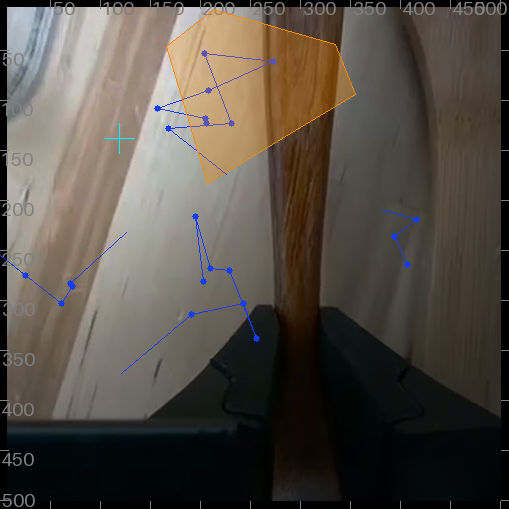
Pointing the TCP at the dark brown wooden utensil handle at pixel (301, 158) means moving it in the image up.
